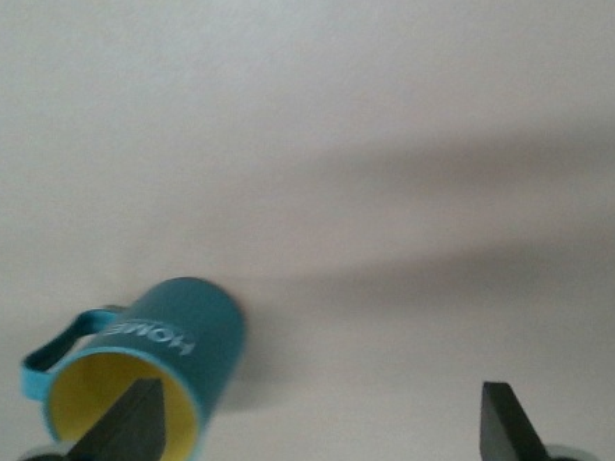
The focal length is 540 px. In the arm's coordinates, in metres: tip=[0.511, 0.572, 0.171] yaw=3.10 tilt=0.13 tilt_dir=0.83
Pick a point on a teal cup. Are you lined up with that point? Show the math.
Teal cup: pixel (180, 334)
Going straight down, the gripper lands at: (368, 233)
Error right in the image ≈ -0.096 m
Error up in the image ≈ -0.038 m
Image right, in the arm's axes = (cos(yaw), sin(yaw)) = (cos(3.10), sin(3.10)) = (-0.999, 0.042)
Image up, in the arm's axes = (-sin(yaw), cos(yaw)) = (-0.042, -0.999)
Move = error right × image right + error up × image up = -0.096 × (-0.999, 0.042) + (-0.038) × (-0.042, -0.999) = (0.098, 0.034) m
Target = tip + move = (0.511, 0.572) + (0.098, 0.034) = (0.609, 0.606) m
Distance to move = √(0.098² + 0.034²) = 0.104 m
Lined up (within 0.02 m)? 0.104 ≥ 0.02, so no
